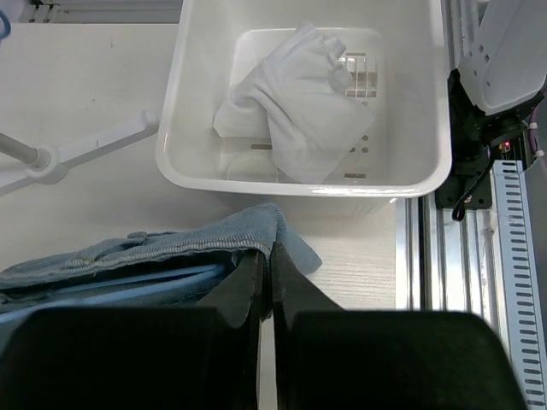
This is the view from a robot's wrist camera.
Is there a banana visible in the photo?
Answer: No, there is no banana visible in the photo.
how far behind pixel (423, 35), depth-wise, is pixel (379, 119)?
Answer: 0.109 metres
How much farther off is pixel (456, 301) than pixel (253, 248)?
Answer: 0.287 metres
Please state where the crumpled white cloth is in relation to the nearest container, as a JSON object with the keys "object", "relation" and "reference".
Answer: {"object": "crumpled white cloth", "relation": "in", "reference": "white plastic basket"}
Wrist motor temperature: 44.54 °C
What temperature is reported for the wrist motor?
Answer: 44.54 °C
Is the basket at (184, 102) further back in the scene than pixel (449, 37)? Yes or no?
Answer: no
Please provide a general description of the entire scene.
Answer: The dark jaws of a gripper are at the bottom of the view, with their tips at a piece of blue fabric lying on a pale surface. Beyond them is a white plastic basket with a crumpled white cloth inside. Metal rails and a perforated strip run along the right side.
